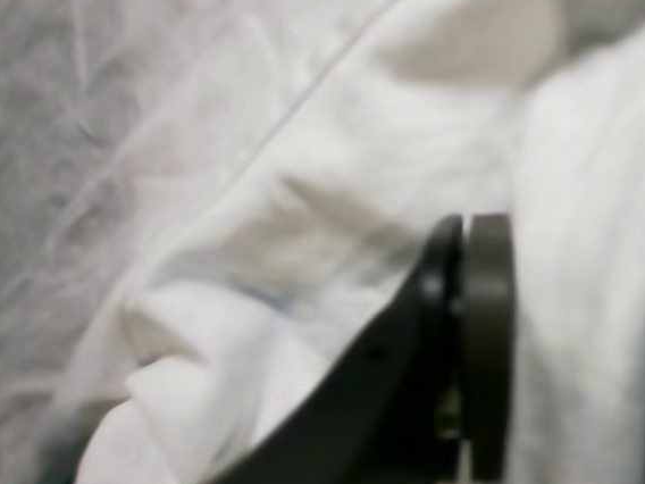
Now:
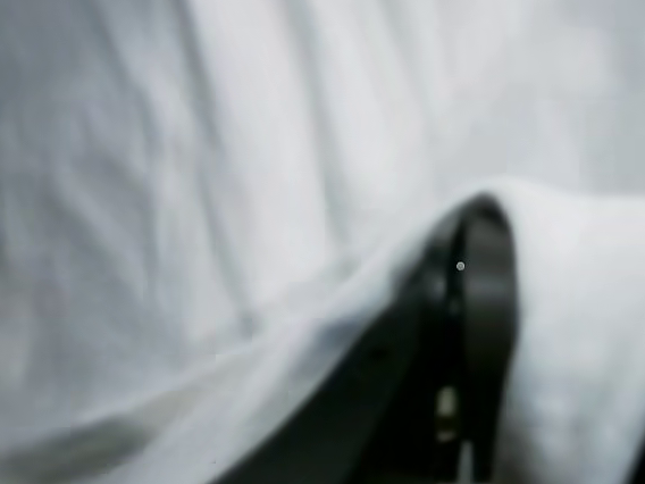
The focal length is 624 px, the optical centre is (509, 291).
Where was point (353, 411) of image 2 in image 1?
on the gripper
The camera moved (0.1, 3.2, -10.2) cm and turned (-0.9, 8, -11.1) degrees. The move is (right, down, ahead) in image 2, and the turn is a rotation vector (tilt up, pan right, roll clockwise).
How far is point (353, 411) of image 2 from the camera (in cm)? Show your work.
In image 1: it moves with the camera, so can't triangulate
Estimated depth ≈ 7.3 cm
